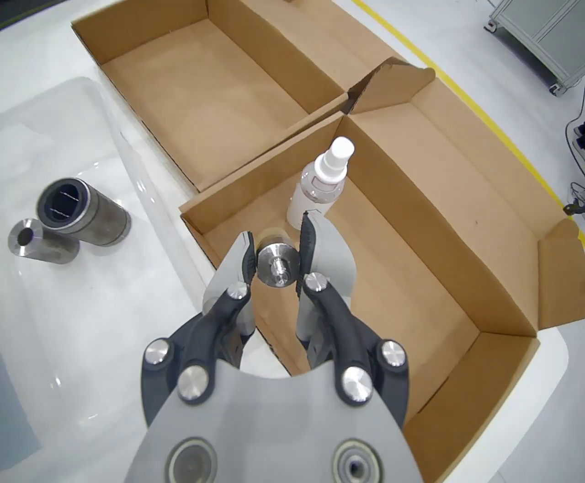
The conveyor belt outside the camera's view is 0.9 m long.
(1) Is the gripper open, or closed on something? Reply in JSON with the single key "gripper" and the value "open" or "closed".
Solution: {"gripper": "closed"}
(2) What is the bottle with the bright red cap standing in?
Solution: The bottle's cap is white, not red, and it is standing in an open cardboard box.
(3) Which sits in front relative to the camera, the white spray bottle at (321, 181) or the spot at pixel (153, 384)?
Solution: spot at pixel (153, 384)
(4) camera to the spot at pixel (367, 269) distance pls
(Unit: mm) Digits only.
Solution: 266
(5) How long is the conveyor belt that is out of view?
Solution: The conveyor belt is 0.9 m long.
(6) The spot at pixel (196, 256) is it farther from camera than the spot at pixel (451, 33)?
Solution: No
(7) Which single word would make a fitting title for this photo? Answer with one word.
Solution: Packing
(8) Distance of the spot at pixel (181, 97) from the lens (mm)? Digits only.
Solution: 313
